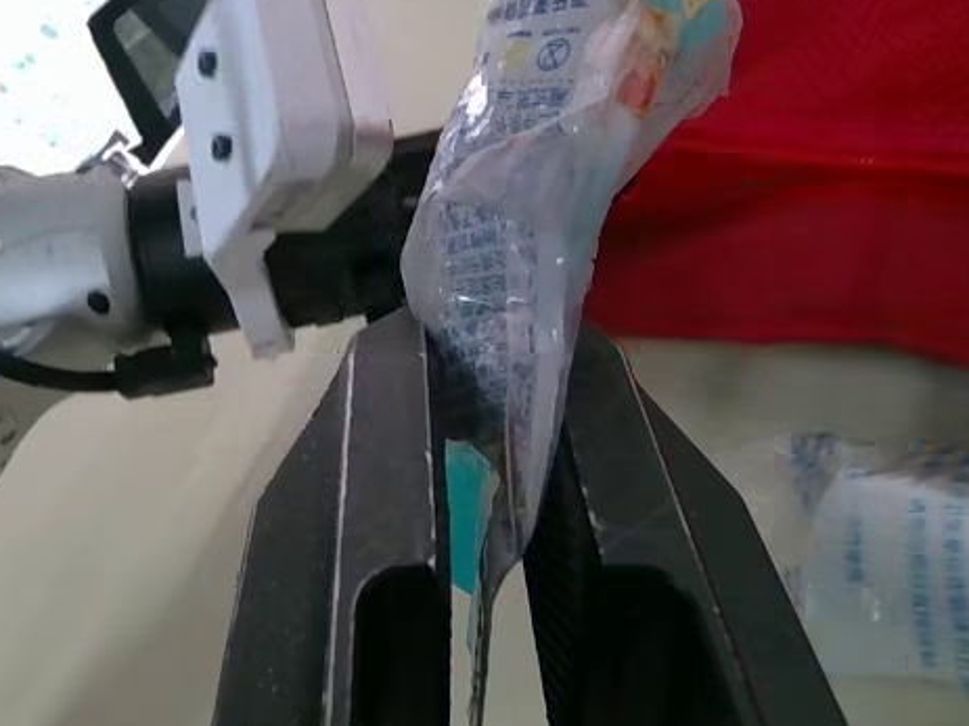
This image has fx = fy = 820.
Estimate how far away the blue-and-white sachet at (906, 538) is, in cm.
15.6
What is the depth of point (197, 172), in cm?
18.2
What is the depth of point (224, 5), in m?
0.162
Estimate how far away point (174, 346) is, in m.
0.232
